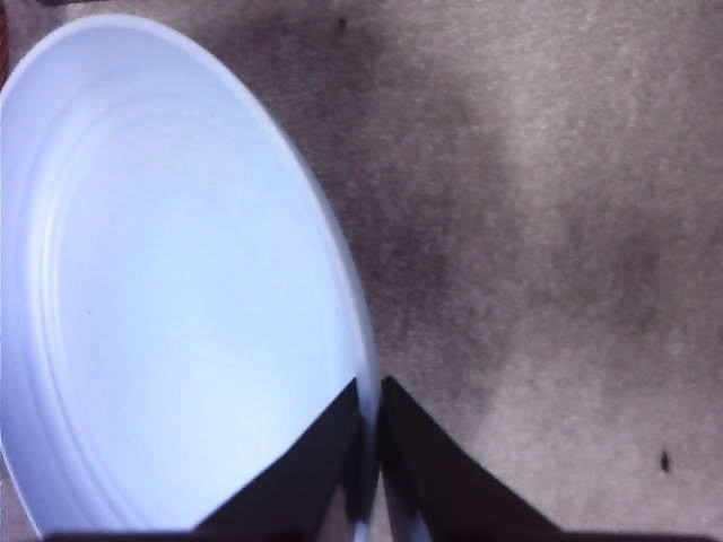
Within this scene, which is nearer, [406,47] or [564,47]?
[564,47]

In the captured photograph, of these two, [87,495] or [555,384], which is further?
[87,495]

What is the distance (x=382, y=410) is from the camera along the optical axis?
10.5cm

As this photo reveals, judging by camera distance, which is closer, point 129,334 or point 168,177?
point 168,177

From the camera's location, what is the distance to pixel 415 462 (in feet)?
0.270

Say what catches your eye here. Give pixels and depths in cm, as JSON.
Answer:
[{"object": "empty plate", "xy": [170, 305], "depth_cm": 17.7}]

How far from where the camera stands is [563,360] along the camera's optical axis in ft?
0.483

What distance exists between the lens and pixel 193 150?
0.495 ft

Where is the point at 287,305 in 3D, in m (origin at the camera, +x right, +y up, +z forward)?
(-0.024, -0.010, 0.144)

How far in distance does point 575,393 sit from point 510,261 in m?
0.042

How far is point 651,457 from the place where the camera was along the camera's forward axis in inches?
5.43

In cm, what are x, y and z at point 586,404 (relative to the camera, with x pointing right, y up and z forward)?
(6.1, -3.8, 14.4)

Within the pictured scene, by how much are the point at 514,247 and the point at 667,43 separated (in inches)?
2.61

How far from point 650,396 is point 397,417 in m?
0.080

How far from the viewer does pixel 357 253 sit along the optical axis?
0.175 meters

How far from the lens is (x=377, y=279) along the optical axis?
0.172 m

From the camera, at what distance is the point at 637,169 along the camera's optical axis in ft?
0.456

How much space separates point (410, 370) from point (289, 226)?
64 mm
